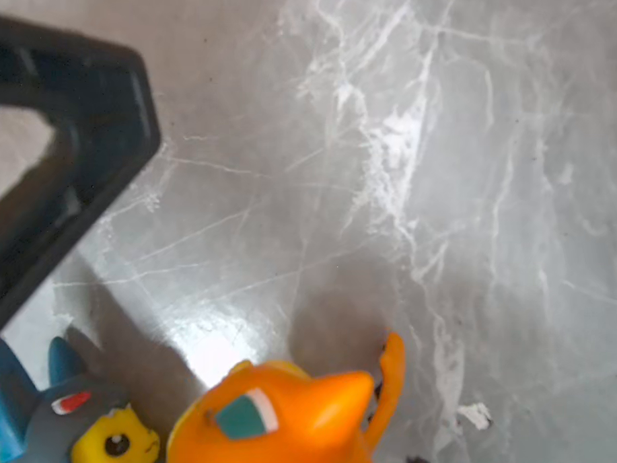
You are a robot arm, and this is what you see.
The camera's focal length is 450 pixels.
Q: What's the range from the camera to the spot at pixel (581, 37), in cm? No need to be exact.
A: 12 cm
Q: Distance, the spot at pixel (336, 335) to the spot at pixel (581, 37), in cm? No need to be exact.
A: 10 cm
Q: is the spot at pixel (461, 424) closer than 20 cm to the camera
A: yep
